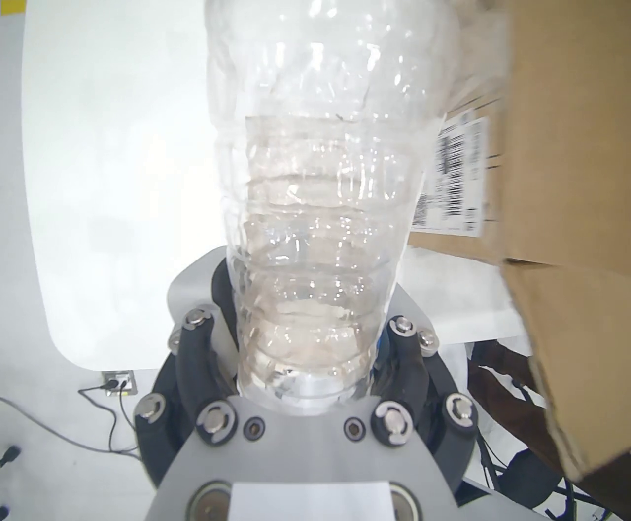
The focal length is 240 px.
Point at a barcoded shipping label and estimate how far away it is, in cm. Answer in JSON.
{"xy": [450, 206], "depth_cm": 17.2}
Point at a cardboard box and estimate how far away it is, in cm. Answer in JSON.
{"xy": [557, 200], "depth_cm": 10.9}
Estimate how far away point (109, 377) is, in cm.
83.3
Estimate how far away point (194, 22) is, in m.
0.211
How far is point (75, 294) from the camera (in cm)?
23.6
